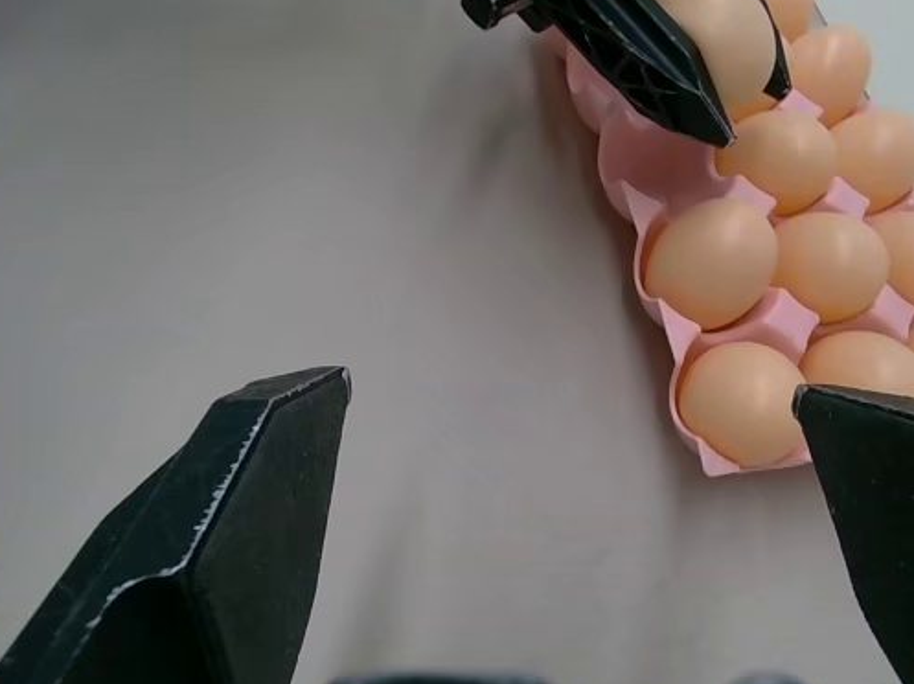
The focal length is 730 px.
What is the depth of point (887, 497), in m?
0.08
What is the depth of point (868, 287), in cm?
24.3
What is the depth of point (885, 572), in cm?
8.2
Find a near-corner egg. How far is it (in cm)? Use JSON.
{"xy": [834, 260], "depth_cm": 24.1}
